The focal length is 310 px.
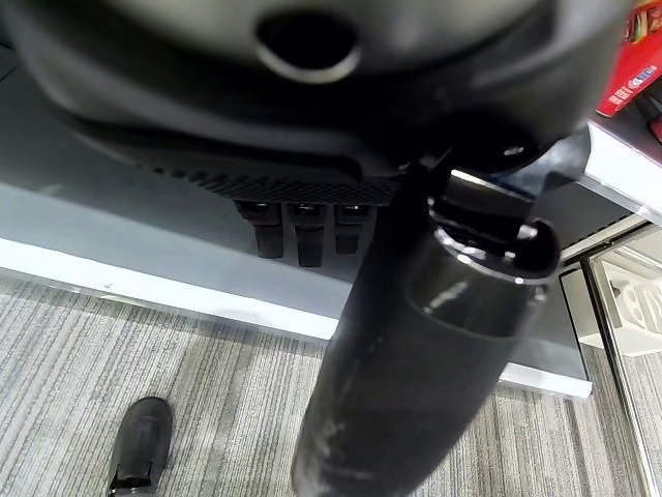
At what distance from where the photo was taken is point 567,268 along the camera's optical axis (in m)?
0.829

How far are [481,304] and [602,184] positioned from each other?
0.282 m

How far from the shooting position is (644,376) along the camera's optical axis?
3.104ft

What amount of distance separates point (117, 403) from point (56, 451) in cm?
8.9

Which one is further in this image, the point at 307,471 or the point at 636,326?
the point at 636,326

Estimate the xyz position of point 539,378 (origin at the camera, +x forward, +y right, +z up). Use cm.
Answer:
(64.8, 40.0, -24.2)

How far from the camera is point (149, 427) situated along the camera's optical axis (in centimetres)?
46.2

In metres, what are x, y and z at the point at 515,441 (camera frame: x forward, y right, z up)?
(0.727, 0.394, -0.417)

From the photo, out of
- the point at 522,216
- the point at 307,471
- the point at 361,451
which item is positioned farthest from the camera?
the point at 307,471

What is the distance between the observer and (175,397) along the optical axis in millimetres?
514

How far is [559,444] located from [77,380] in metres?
1.011

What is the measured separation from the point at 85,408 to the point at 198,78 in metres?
0.611

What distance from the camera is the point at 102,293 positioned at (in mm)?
463

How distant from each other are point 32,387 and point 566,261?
1107 mm

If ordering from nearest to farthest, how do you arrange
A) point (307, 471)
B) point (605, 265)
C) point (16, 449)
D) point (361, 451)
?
point (361, 451), point (307, 471), point (16, 449), point (605, 265)

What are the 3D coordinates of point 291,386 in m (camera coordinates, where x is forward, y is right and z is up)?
(0.586, -0.102, -0.234)

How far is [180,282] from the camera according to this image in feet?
1.601

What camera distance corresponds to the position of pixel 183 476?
478 millimetres

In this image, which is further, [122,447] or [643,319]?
[643,319]

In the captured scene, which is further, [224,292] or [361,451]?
[224,292]

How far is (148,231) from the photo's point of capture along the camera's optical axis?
0.483 meters

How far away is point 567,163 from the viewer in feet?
0.246
